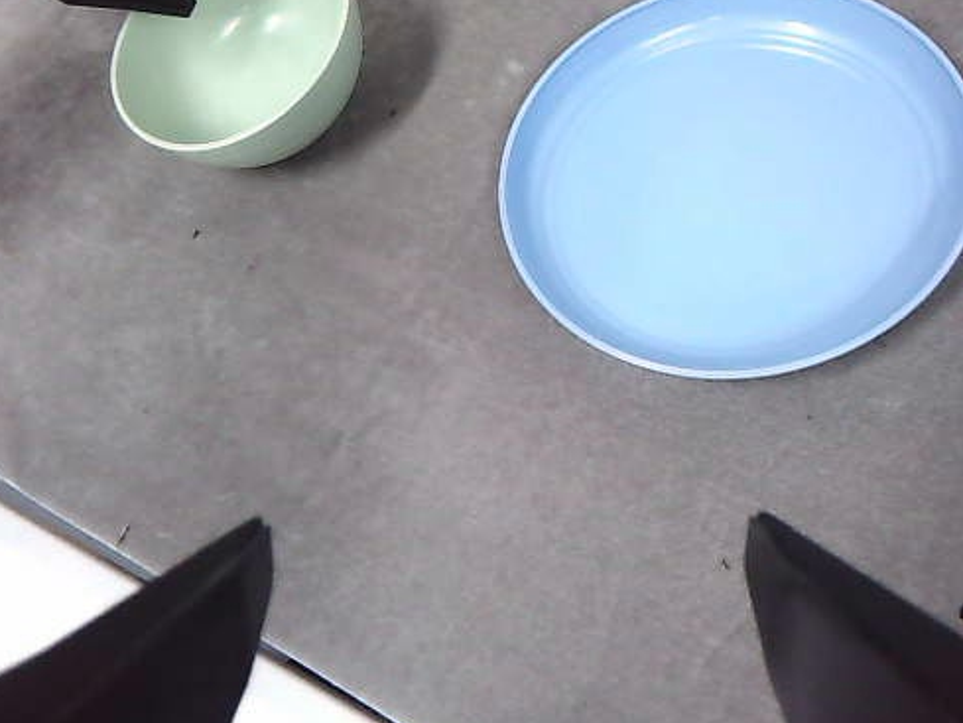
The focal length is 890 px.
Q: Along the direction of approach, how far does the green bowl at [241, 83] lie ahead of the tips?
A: roughly 41.5 cm
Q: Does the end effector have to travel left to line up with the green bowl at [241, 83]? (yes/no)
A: yes
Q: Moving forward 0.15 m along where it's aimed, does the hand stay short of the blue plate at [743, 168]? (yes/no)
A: yes
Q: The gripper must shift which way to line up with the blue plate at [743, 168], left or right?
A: right
